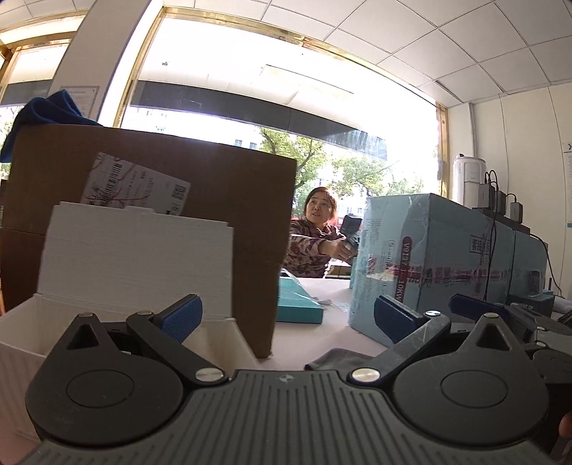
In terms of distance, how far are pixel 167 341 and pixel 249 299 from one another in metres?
0.268

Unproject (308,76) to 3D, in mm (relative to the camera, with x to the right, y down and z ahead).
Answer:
(256, -1867, 2777)

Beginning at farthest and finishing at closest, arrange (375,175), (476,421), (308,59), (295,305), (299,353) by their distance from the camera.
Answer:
1. (375,175)
2. (308,59)
3. (295,305)
4. (299,353)
5. (476,421)

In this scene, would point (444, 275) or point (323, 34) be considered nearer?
point (444, 275)

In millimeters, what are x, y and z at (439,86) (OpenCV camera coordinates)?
(1654, -1608, 2244)

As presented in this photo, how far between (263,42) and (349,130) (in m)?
2.048

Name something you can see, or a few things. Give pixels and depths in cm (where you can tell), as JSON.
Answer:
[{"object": "large pale blue carton", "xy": [429, 257], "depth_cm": 39.7}, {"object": "flat teal box", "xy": [298, 304], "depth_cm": 55.4}, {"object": "counter", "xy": [314, 353]}, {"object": "grey cloth", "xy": [340, 357], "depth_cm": 35.9}, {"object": "open white box", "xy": [118, 285], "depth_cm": 21.7}, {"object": "brown cardboard box", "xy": [253, 209], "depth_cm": 33.4}]

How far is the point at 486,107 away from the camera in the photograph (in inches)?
85.53

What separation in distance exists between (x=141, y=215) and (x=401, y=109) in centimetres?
363.7

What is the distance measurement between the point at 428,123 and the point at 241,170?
342.7 cm

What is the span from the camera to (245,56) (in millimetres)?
2472

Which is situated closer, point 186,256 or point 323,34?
point 186,256

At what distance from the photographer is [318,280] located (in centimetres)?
104.3

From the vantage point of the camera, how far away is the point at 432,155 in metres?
2.833

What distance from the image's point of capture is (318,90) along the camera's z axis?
3084 millimetres

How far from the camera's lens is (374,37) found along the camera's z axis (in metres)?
1.791

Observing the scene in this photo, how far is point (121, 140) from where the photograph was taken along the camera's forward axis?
0.879ft

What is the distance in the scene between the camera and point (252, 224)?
0.334 metres
